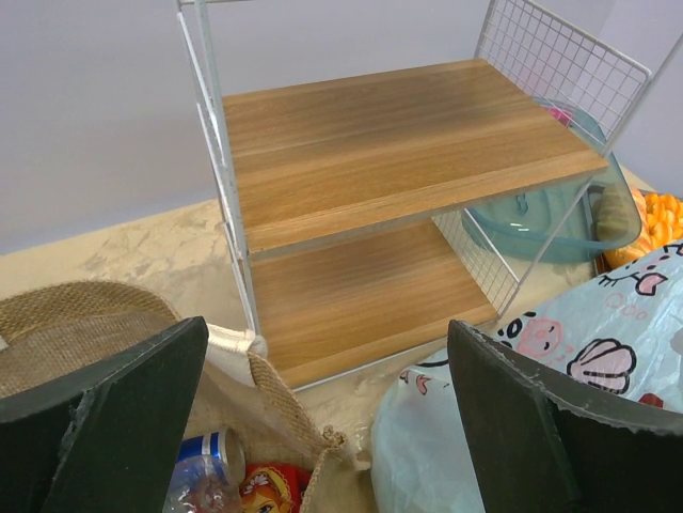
Input: please estimate depth for the drink can at [211, 451]
I need it in metres. Just the number.
Output: 0.313
Input: How far apart, point to point, are the drink can at [211, 451] and the spot at pixel [154, 221]? I need it in metres. Just the number.
Output: 0.391
Input: the depth at the spot at pixel [154, 221]? I need it in metres. Just the number.
Output: 0.598
